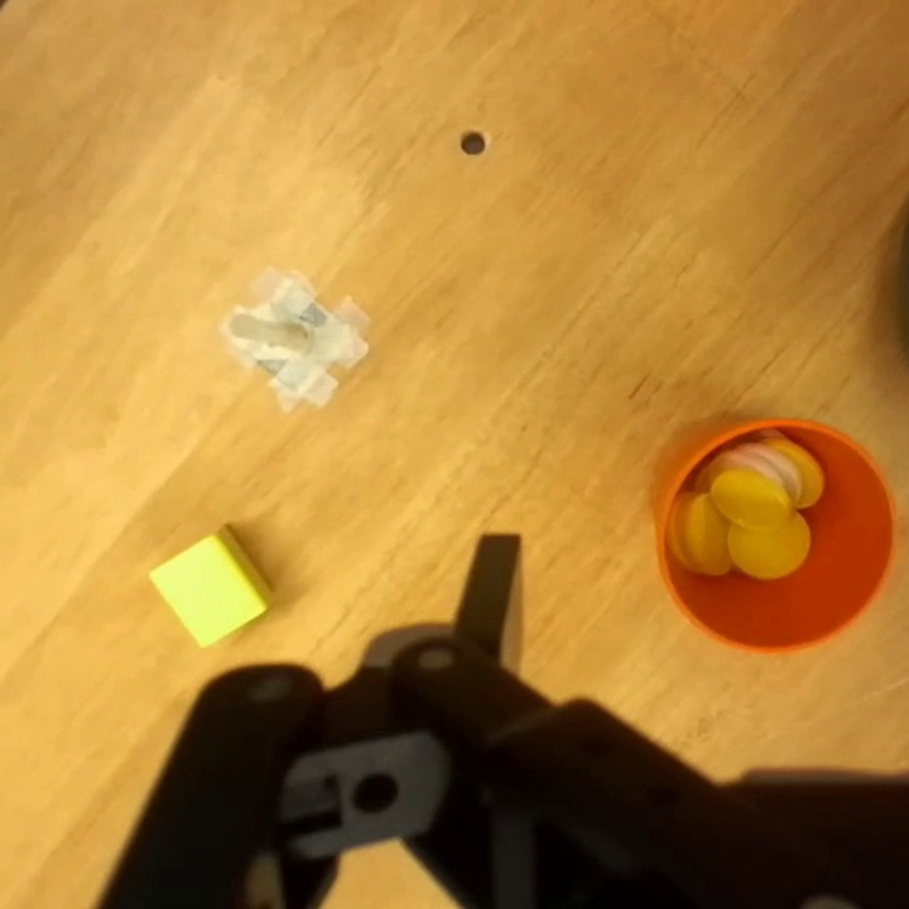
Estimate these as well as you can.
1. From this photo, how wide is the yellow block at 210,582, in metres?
About 0.032 m.
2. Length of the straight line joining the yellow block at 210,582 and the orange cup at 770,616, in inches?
About 7.9 in.
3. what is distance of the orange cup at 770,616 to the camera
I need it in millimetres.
About 315 mm.
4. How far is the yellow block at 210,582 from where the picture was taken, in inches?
About 13.3 in.
